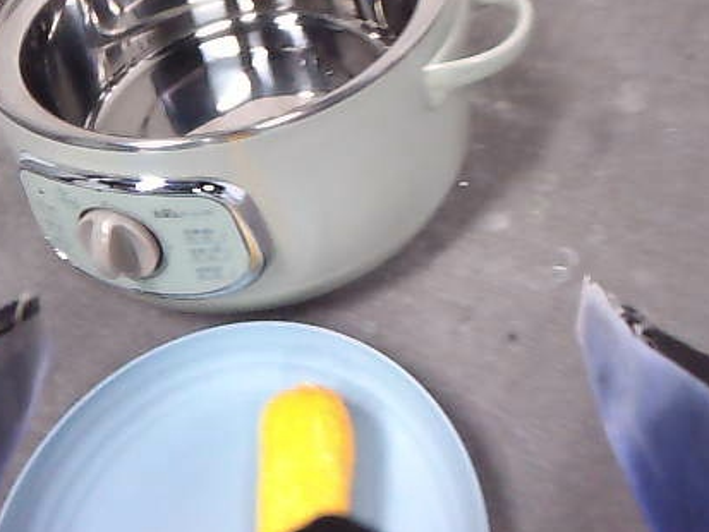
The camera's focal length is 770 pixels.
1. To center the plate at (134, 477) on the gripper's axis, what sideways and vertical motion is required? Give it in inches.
left: 3.2 in; down: 7.2 in
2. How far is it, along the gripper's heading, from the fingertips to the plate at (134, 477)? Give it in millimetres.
around 158 mm
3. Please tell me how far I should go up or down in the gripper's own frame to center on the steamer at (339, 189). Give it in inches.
down: 2.3 in
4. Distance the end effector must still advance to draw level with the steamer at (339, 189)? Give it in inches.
around 7.7 in
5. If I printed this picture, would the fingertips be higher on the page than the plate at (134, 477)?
yes
